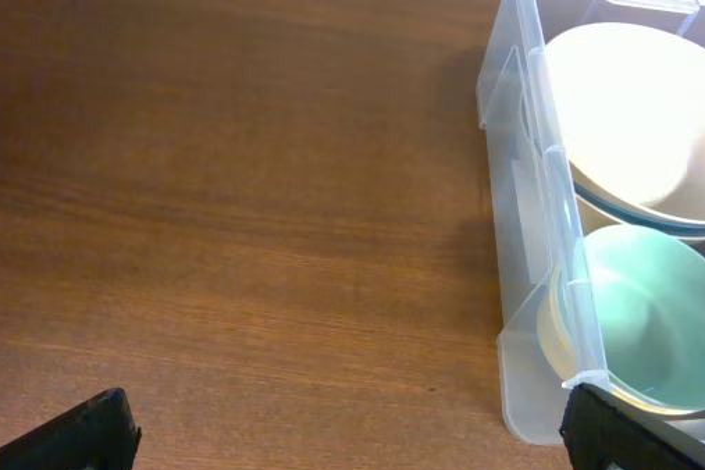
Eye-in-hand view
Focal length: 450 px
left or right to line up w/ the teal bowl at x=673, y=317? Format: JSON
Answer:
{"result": "right"}
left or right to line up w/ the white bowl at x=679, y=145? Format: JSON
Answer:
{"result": "right"}
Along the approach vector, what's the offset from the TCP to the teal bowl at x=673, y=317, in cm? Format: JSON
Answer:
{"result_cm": 19.0}
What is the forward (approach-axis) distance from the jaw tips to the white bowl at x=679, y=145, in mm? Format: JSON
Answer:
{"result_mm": 331}
